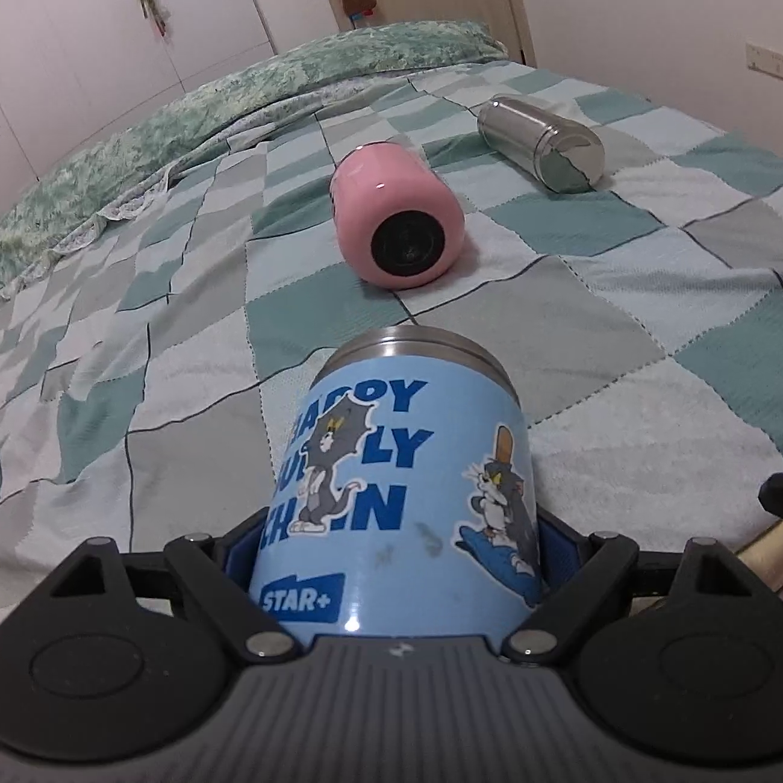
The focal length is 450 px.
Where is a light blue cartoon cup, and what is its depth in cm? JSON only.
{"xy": [406, 482], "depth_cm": 10.2}
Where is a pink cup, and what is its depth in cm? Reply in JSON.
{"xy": [400, 217], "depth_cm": 25.0}
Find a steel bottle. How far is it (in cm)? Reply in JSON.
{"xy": [541, 145], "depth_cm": 30.0}
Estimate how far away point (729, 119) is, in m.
0.978
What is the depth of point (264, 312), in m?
0.318
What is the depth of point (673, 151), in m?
0.320
